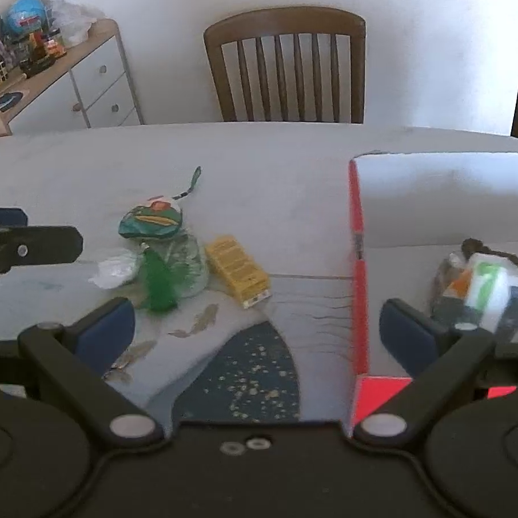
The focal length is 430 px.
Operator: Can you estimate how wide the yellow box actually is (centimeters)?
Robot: 3.3 cm.
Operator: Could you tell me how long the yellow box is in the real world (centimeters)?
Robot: 7.6 cm.
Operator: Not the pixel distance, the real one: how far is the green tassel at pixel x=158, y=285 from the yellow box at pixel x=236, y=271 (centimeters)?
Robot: 7.9 cm.
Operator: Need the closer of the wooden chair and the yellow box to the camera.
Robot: The yellow box.
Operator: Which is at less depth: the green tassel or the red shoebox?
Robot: The red shoebox.
